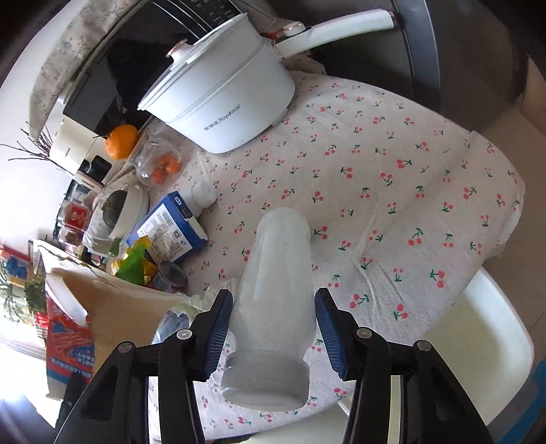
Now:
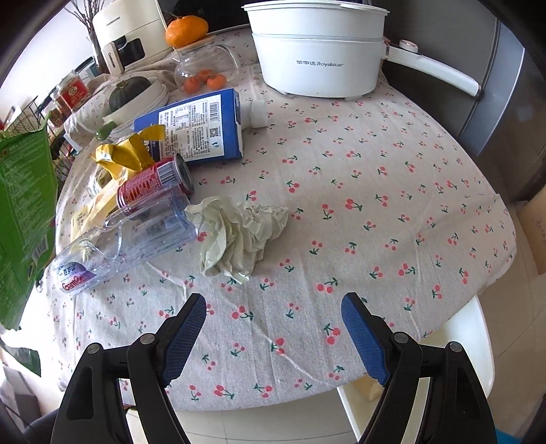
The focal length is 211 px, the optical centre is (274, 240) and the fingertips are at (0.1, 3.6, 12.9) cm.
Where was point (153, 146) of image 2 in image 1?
[148, 256]
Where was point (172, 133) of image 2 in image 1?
[153, 244]
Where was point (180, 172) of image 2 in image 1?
[169, 277]
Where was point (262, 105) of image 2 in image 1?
[199, 188]
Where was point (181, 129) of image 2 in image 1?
[156, 239]
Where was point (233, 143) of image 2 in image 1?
[194, 236]
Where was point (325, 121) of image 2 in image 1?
[259, 166]
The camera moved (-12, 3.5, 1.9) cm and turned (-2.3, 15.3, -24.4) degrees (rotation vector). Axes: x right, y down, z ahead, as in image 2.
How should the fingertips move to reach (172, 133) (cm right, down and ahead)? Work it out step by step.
Same point in image 1: (153, 244)
Lens distortion: significant, but it mostly cancels in the depth
Without the rotation = (153, 244) rotated by (2.3, -15.3, 24.4) degrees = (77, 160)
Parallax in x = 77 − 172 = -95 px
Pixels from centre = 77 − 274 = -197 px
Depth = (focal length × move right − pixels from centre × move ahead) / parallax = (211 × (-12) − (-197) × 1.9) / (-95) = (-2532 − (-374.3)) / (-95) = -2157.7 / (-95) = 22.7 cm
Right of the camera ≈ -13.3 cm
Down from the camera ≈ -14.1 cm
Offset = (right, down, depth) − fingertips = (-13.3, -14.1, 22.7) − (0.1, 3.6, 12.9) = (-13.4, -17.7, 9.8) cm
Is that point where the fingertips would close? no
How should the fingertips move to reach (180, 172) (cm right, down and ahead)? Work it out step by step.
Same point in image 1: (169, 277)
Lens distortion: too large to triangulate
Estimated depth ≈ 19.7 cm
Right of the camera ≈ -9.8 cm
Down from the camera ≈ -7.1 cm
Offset = (right, down, depth) − fingertips = (-9.8, -7.1, 19.7) − (0.1, 3.6, 12.9) = (-9.9, -10.7, 6.8) cm
Is that point where the fingertips would close? no
